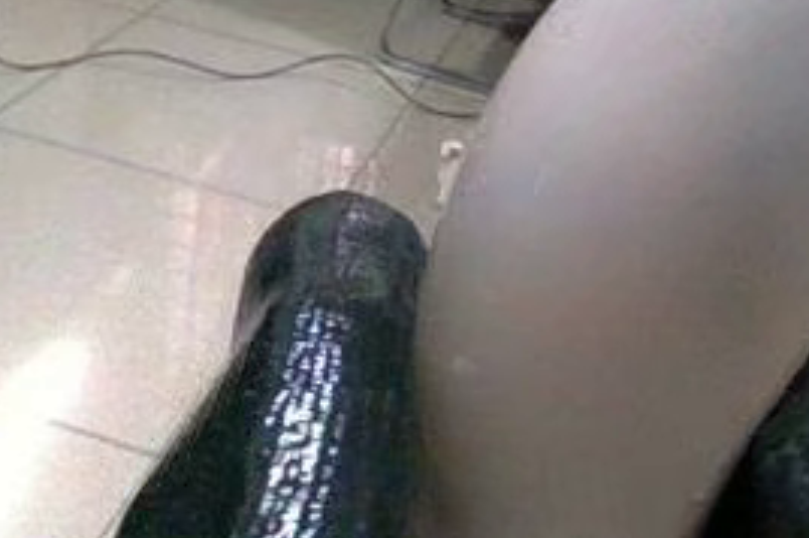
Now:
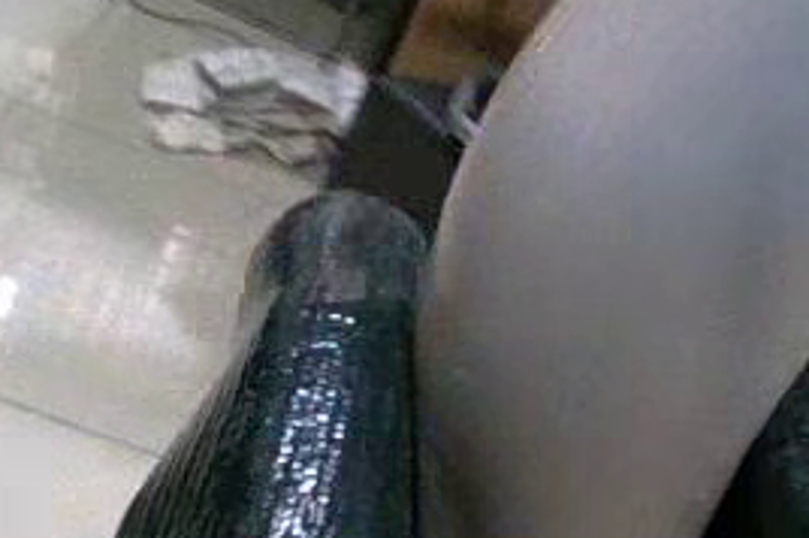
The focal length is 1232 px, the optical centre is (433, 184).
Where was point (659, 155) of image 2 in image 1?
moved
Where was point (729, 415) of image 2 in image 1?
on the gripper
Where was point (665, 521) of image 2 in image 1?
on the gripper
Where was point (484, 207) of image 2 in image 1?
on the gripper
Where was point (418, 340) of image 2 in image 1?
on the gripper
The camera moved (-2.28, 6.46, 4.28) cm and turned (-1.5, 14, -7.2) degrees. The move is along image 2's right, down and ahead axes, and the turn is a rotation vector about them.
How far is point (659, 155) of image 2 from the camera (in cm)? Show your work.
In image 1: it moved, so can't triangulate
Depth by eye ≈ 6.2 cm
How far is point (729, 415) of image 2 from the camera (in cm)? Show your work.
In image 1: it moves with the camera, so can't triangulate
Depth by eye ≈ 6.2 cm
